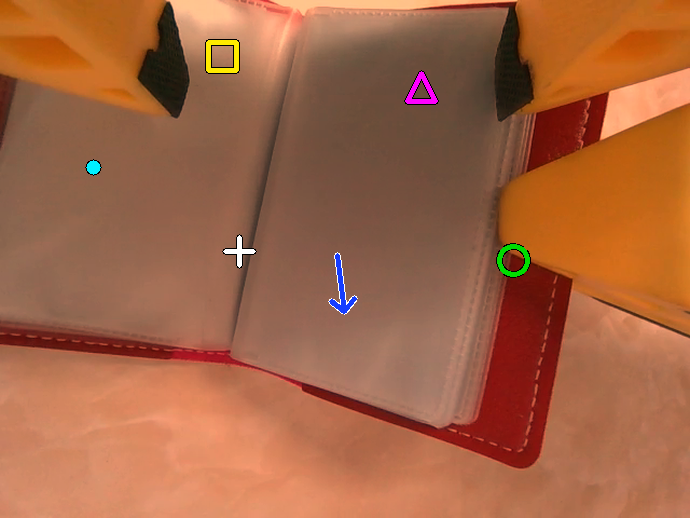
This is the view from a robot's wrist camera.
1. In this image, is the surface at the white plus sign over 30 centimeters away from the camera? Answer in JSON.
{"estimate": false}
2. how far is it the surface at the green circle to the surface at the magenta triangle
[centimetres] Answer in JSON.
{"estimate_cm": 4.7}
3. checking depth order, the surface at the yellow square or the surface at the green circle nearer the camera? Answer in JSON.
{"estimate": "surface at the green circle"}
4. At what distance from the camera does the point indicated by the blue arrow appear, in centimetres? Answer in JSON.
{"estimate_cm": 10.3}
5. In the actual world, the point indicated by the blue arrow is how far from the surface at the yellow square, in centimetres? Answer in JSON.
{"estimate_cm": 7.8}
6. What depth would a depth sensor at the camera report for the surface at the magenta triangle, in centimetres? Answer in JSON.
{"estimate_cm": 10.3}
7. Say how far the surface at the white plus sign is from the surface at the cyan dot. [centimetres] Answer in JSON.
{"estimate_cm": 4.3}
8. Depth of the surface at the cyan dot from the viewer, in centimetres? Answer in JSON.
{"estimate_cm": 10.6}
